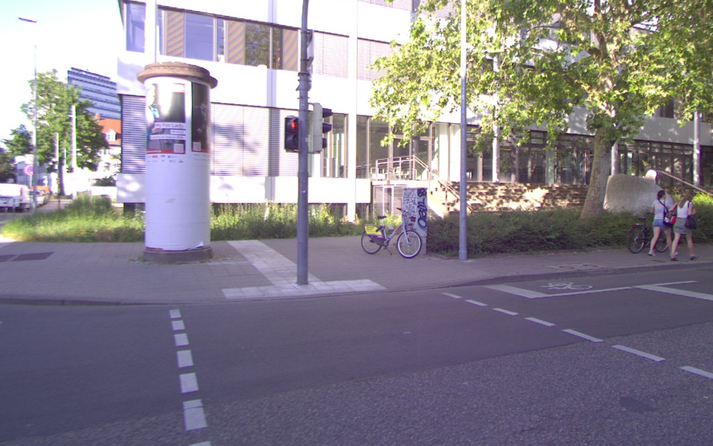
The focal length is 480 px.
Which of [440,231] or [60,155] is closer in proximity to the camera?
[440,231]

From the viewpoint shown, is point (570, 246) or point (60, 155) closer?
point (570, 246)

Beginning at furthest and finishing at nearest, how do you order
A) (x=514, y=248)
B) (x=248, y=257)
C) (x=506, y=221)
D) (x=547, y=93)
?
(x=547, y=93)
(x=506, y=221)
(x=514, y=248)
(x=248, y=257)

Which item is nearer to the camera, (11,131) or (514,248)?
(514,248)

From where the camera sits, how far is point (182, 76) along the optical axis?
34.2 feet

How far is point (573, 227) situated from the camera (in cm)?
1285

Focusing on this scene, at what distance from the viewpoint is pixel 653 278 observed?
9.38 m

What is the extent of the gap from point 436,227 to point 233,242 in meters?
5.68

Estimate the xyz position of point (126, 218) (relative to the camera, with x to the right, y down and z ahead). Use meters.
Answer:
(-7.28, -0.15, 15.81)

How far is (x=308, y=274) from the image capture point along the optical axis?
9.41 metres

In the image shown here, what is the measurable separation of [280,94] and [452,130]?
10.2m

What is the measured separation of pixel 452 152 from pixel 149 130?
19.4 metres

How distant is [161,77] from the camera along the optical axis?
10.3 m

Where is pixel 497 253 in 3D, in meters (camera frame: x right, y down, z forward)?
(3.45, 0.71, 11.65)

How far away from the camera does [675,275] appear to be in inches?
385

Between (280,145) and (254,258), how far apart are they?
1224 cm

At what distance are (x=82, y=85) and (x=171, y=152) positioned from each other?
3109 inches

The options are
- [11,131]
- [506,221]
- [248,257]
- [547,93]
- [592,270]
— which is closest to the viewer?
[592,270]

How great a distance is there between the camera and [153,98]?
10.5 m

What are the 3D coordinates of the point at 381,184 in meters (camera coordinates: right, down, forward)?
(1.28, -1.88, 24.51)

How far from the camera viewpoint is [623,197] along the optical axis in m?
15.4

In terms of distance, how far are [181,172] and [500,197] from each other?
46.6 ft

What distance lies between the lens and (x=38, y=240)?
46.0ft
